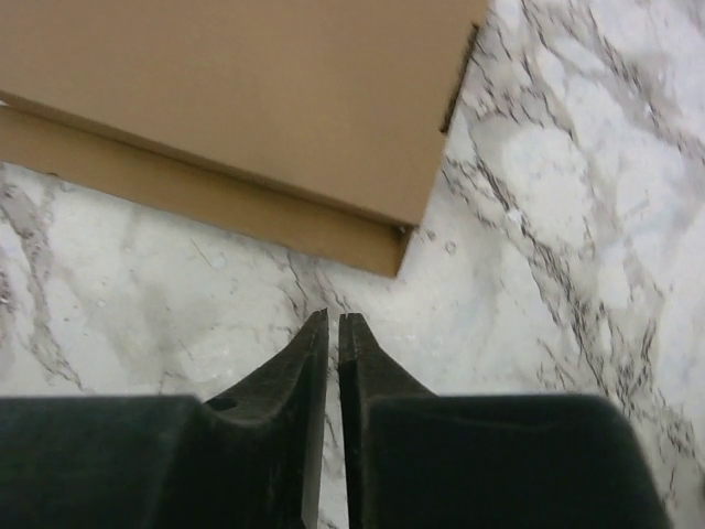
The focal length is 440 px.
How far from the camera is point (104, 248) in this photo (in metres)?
0.204

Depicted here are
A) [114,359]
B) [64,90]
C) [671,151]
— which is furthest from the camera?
[671,151]

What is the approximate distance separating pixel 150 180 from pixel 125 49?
0.173 feet

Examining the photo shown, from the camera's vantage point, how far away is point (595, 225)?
0.223 meters

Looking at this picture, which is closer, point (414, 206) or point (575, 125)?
point (414, 206)

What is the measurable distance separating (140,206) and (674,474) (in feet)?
1.008

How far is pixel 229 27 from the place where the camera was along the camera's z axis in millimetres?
175

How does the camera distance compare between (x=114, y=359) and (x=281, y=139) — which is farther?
(x=114, y=359)

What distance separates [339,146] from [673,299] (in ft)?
0.636

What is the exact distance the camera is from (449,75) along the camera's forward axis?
0.602 ft

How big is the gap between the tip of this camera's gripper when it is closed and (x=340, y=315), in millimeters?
64

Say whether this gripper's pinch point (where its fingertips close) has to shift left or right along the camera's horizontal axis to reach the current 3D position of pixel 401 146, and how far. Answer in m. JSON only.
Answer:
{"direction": "right", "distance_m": 0.027}

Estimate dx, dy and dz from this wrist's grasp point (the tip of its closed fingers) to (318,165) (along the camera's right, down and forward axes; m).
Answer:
(-0.008, -0.060, 0.031)

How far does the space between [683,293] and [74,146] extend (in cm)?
30.8

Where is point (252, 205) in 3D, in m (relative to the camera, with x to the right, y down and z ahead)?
(-0.046, -0.028, 0.197)

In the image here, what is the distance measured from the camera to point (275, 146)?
0.178 m

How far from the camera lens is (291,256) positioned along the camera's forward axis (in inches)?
8.32

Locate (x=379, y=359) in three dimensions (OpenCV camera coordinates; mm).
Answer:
(6, 21, 99)

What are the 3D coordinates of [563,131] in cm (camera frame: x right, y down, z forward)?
(10.7, -6.9, 22.1)

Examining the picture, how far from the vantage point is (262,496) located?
0.054 meters

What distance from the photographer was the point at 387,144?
0.182 metres

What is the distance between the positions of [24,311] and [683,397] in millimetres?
335

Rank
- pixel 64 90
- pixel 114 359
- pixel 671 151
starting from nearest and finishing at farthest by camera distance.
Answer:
pixel 64 90 → pixel 114 359 → pixel 671 151

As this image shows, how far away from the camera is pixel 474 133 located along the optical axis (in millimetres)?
218

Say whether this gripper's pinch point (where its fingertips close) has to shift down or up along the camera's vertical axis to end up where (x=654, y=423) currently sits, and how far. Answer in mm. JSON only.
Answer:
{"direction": "down", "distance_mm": 65}

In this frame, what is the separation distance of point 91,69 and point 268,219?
0.299ft

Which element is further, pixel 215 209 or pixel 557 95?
pixel 557 95
